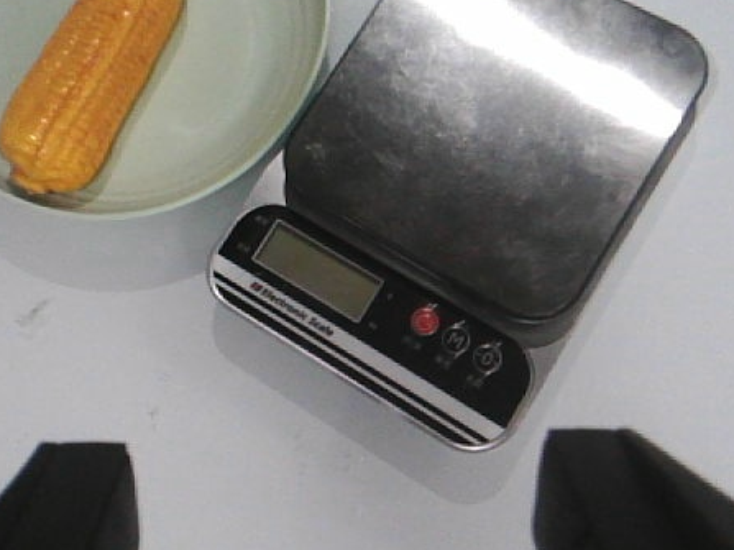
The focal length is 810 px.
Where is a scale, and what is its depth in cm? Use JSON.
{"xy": [429, 232], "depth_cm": 32.9}
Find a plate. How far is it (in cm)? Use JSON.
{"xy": [235, 73], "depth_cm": 39.1}
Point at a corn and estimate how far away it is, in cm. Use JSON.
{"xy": [68, 109], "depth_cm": 35.1}
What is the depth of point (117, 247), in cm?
38.4
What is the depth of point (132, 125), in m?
0.39
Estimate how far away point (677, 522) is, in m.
0.09
